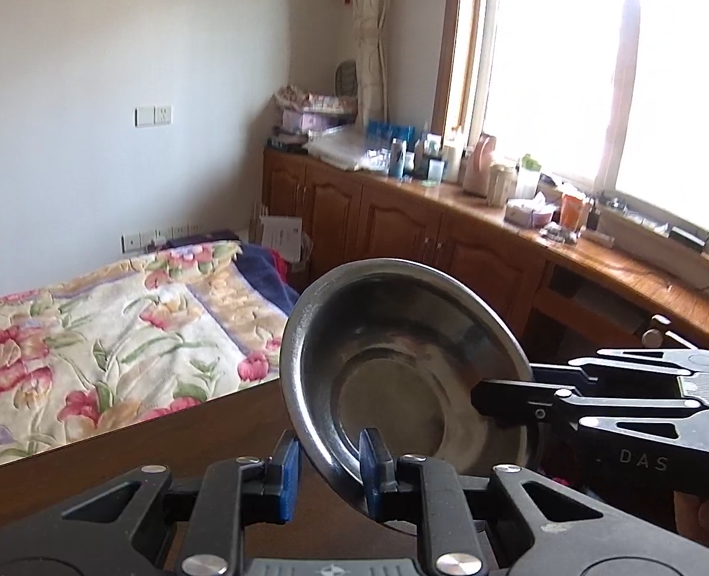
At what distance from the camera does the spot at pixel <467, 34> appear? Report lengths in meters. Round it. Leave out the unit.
1.60
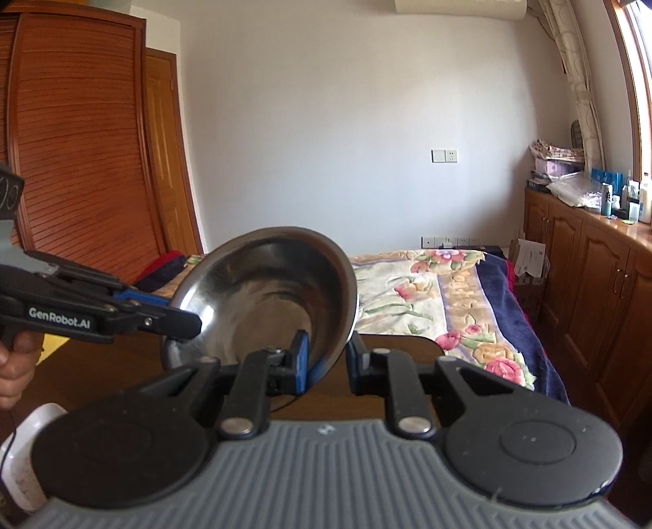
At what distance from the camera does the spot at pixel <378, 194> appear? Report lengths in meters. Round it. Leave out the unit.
1.99
